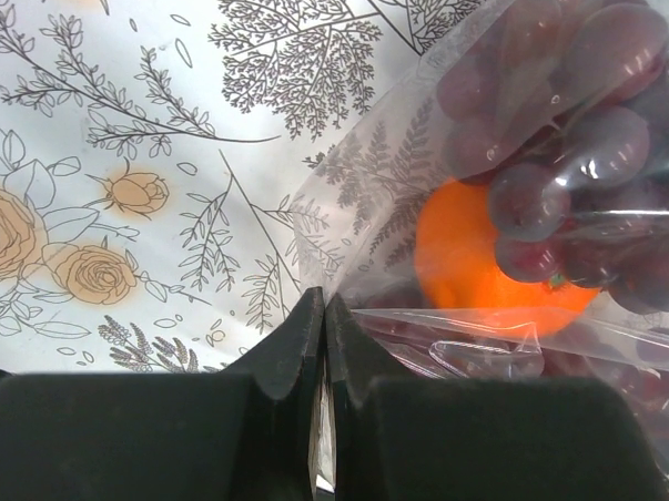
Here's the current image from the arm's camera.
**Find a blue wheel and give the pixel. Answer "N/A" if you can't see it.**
N/A

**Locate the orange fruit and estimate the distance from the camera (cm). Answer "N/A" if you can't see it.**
<486, 273>, 14 centimetres

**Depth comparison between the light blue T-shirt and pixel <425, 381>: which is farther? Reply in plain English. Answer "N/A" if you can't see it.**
N/A

